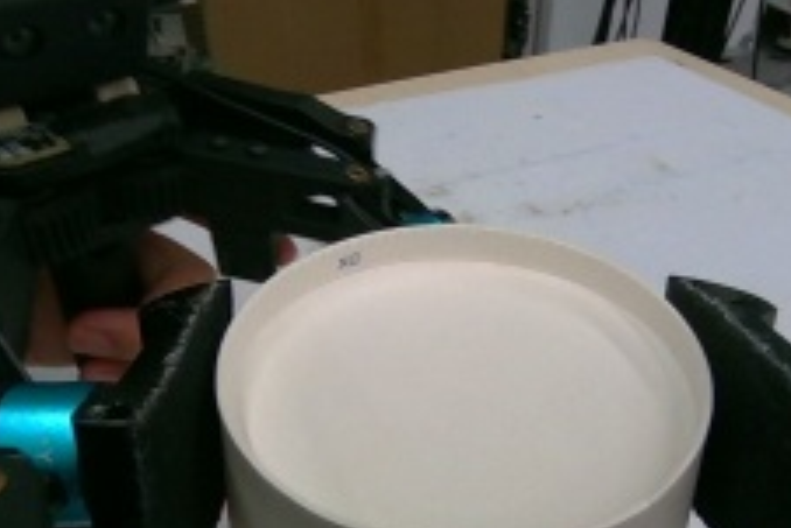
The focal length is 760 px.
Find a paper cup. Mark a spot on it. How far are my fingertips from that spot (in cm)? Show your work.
Where the fingertips would meet: pixel (448, 434), depth ≈ 11.2 cm
Paper cup: pixel (463, 375), depth ≈ 8.9 cm
Ahead = object depth − fingertip depth = 8.9 − 11.2 = -2.3 cm
Right of the fingertips ≈ 0.0 cm
Down from the fingertips ≈ -0.9 cm
Distance = √(ahead² + right² + down²) = √((-2.3)² + 0.0² + (-0.9)²) = 2.5 cm
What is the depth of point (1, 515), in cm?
6.5
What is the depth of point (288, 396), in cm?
8.7
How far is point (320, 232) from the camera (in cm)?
18.5
